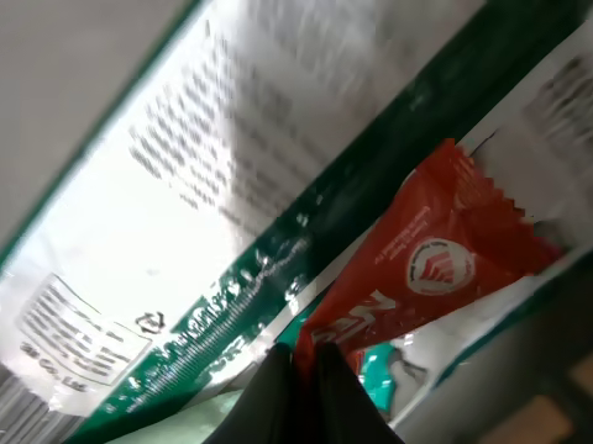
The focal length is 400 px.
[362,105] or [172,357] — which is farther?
[172,357]

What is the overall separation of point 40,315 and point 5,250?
0.86 inches

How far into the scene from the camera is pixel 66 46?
4.25 inches

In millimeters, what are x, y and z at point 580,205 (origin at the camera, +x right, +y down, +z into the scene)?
(80, -5, 112)

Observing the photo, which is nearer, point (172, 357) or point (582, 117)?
point (582, 117)

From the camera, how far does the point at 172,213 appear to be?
4.45 inches

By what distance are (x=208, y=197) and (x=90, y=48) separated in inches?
1.99

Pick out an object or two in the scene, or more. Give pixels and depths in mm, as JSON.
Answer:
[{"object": "red packet", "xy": [444, 267], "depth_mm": 95}, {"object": "white-and-green packet", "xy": [185, 185], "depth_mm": 110}]

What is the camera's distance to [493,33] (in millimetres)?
99

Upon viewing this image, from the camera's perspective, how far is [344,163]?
0.11m

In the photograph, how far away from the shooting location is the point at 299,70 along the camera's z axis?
0.10 meters

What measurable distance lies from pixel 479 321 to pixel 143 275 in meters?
0.10

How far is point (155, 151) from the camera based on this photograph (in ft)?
0.36

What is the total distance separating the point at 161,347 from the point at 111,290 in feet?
0.08

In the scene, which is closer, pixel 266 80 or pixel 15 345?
pixel 266 80

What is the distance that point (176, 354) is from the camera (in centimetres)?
12.6

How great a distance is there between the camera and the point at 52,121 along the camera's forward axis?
0.367 feet

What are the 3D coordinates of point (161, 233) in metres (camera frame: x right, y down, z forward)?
(-0.039, 0.003, 0.114)
